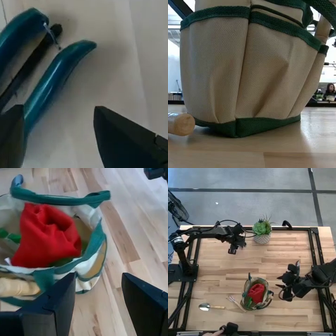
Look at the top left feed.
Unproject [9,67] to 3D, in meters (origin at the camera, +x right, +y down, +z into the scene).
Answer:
(-0.048, -0.011, 0.143)

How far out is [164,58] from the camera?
13.2 centimetres

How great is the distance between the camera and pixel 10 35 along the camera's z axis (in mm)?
128

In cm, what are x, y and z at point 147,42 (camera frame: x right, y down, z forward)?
(3.3, -2.3, 13.2)

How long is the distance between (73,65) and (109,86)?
27 millimetres

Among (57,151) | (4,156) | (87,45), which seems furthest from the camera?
(57,151)

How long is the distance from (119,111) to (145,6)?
0.198ft

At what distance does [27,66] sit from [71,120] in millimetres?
44

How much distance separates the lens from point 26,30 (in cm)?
13.0

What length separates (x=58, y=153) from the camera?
0.490ft

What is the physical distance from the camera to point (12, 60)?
14.0 centimetres

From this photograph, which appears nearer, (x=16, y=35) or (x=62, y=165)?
(x=16, y=35)

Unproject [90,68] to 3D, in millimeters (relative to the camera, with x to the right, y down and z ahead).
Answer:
(3, -9, 138)

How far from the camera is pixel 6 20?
5.51 inches

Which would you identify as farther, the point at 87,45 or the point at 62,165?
the point at 62,165

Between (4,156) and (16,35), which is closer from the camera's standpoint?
(4,156)

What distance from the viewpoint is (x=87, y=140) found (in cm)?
14.5

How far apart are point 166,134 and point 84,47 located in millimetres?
67

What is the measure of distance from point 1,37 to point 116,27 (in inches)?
2.59

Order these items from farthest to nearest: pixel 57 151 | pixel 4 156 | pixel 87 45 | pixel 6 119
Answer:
pixel 57 151
pixel 87 45
pixel 6 119
pixel 4 156

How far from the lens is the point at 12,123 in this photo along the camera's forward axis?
8.1 cm

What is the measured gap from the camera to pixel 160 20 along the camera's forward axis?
0.129m
